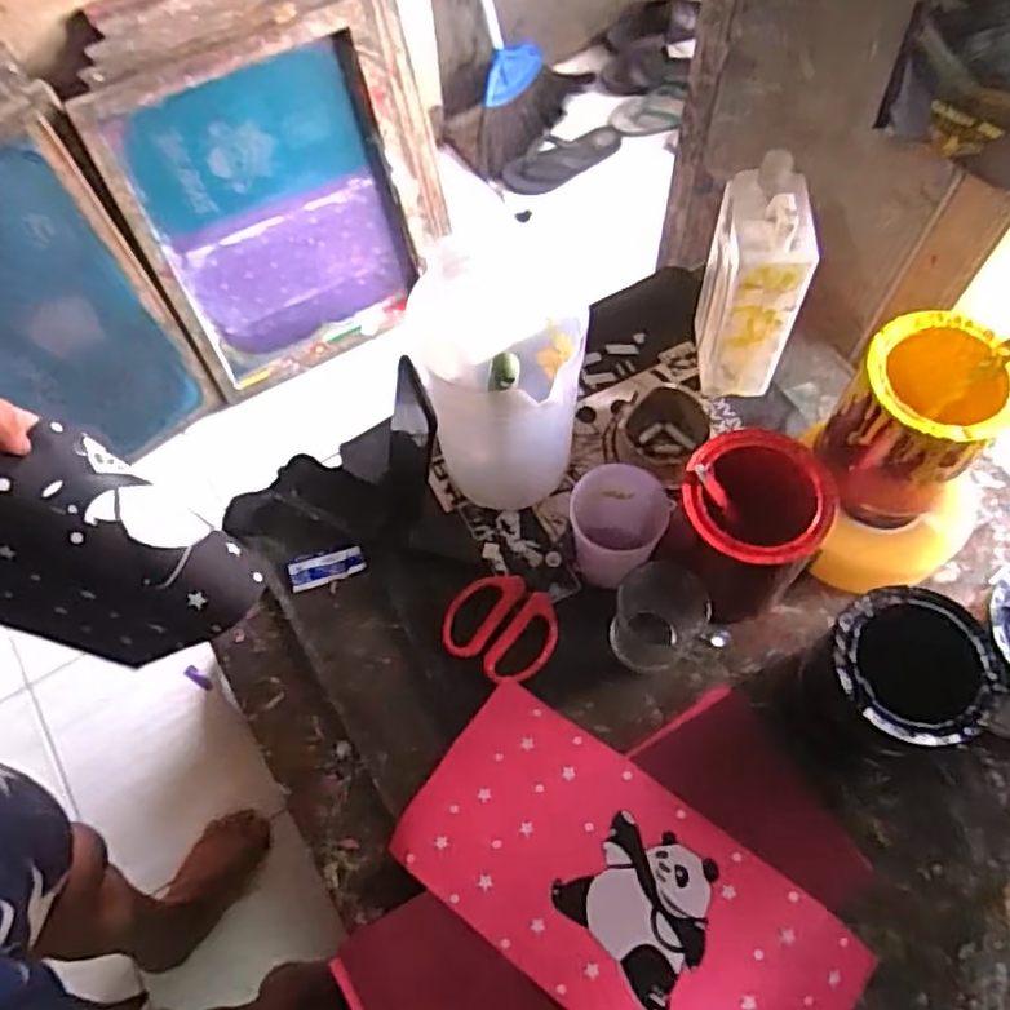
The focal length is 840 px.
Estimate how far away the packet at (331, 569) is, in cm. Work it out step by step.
Opposite edges: (288, 579), (365, 558)
True size ≈ 7.1 cm
Size in the image = sqrt((365 - 288)^2 + (579 - 558)^2) = 80 px
Depth = focal length * true size / size in the image = 840 * 7.1 / 80 = 74.5 cm
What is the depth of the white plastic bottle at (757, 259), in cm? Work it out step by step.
Opposite edges: (786, 150), (726, 397)
True size ≈ 22.0 cm
Size in the image = sqrt((786 - 726)^2 + (397 - 150)^2) = 254 px
Depth = focal length * true size / size in the image = 840 * 22.0 / 254 = 72.8 cm
